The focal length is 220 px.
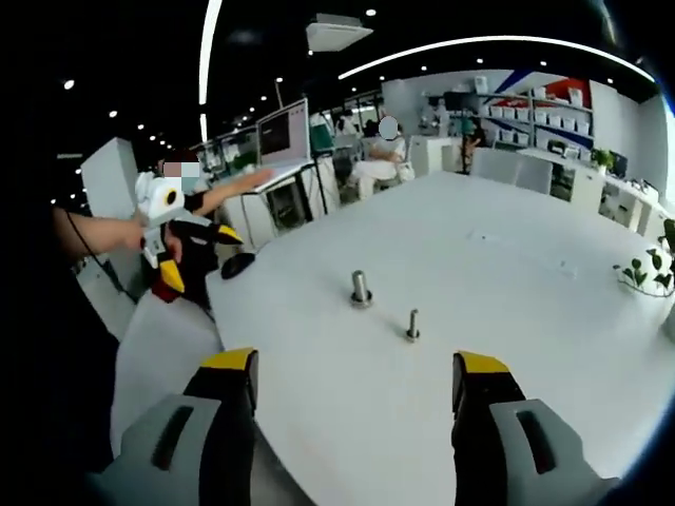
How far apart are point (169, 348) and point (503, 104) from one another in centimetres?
500.9

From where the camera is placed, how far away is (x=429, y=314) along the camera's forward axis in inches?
12.67

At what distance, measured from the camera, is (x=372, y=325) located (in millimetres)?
328

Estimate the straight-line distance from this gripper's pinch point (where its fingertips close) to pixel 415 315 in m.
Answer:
0.169

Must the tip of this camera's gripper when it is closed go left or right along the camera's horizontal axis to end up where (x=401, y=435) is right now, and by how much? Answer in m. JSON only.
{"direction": "right", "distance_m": 0.056}

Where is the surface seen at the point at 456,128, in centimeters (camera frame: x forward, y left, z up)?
(287.2, -180.2, 210.3)

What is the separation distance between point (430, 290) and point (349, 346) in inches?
6.71

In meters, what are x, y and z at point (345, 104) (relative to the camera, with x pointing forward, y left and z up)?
(4.020, -0.007, 3.287)

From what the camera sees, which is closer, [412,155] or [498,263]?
[498,263]

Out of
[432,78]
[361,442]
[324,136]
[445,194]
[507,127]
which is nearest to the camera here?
[361,442]

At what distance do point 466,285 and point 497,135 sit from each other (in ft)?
14.361

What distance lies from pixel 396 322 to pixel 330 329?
10.1 cm

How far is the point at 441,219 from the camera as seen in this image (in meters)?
0.584

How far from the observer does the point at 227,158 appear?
145.42 inches

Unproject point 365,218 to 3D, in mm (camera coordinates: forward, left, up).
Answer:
(670, -62, 118)

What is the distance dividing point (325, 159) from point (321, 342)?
2.164 m

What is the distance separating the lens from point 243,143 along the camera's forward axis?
3.724 meters

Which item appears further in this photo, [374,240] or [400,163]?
[400,163]

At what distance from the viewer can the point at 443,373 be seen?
23.4 cm

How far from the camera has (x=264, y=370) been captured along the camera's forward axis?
282 millimetres

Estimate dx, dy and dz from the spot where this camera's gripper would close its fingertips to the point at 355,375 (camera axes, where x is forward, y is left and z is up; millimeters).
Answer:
(134, -10, -90)

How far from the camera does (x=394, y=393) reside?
0.747ft

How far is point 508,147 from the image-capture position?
295.7cm

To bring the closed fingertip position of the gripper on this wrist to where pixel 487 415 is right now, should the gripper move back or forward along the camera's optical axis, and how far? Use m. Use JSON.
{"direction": "back", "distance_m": 0.080}

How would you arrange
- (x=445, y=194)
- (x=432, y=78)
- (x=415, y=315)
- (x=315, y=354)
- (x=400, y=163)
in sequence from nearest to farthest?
(x=415, y=315) < (x=315, y=354) < (x=445, y=194) < (x=400, y=163) < (x=432, y=78)

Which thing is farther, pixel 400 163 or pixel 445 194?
pixel 400 163

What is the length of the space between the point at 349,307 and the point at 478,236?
14.37 inches
